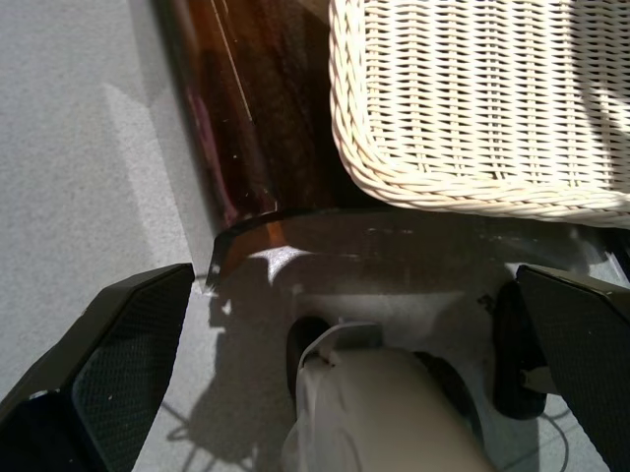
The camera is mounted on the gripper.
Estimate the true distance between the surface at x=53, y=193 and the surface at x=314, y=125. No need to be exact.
approx. 0.45 m
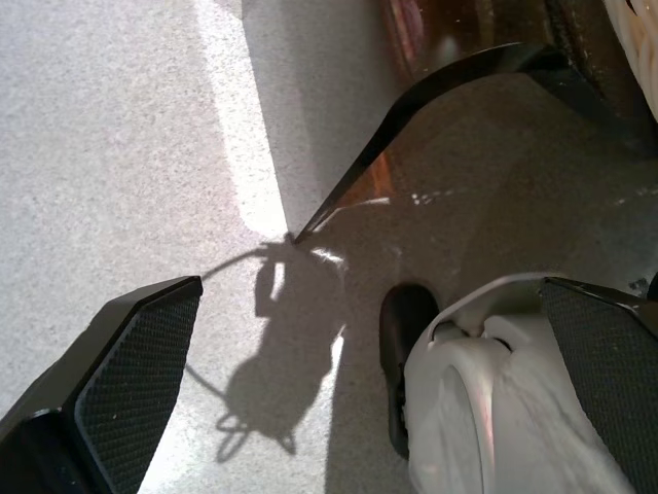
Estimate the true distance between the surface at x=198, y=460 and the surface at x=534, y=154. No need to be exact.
approx. 0.51 m
